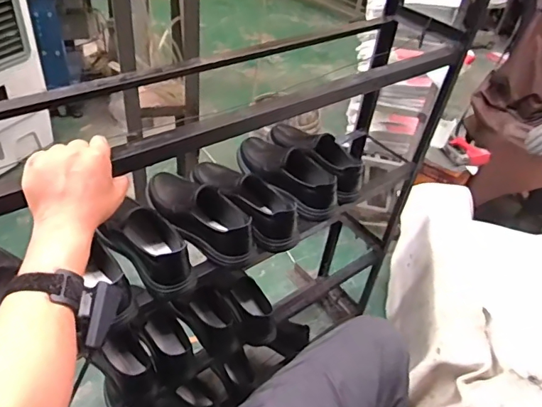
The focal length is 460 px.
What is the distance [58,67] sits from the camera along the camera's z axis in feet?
7.150

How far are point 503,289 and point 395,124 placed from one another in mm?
693

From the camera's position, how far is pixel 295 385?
0.619 m

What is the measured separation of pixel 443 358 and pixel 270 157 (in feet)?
2.172

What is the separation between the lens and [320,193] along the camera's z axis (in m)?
0.926

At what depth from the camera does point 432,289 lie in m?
1.369

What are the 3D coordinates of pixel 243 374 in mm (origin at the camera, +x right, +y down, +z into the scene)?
(-76, 464, 1258)

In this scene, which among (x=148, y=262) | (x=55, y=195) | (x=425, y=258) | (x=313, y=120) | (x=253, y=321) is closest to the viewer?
(x=55, y=195)

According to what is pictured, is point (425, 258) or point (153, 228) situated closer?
point (153, 228)

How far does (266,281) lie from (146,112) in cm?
75.9

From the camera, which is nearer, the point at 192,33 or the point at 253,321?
the point at 253,321

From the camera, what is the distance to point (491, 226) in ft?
5.966

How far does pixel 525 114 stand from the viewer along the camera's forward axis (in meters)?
2.023

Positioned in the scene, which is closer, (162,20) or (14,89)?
(14,89)

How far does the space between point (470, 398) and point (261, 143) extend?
0.767m

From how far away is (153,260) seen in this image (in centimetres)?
73.6

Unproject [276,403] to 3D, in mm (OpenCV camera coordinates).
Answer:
(7, 259, 605)

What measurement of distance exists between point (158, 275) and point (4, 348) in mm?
361

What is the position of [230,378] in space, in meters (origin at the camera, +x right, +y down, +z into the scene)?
(-0.111, 0.477, 1.259)

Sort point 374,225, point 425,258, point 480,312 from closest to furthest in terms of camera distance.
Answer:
point 480,312
point 425,258
point 374,225

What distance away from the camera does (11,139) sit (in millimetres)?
1964

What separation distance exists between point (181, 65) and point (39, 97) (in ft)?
0.757

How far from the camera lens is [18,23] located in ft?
5.920
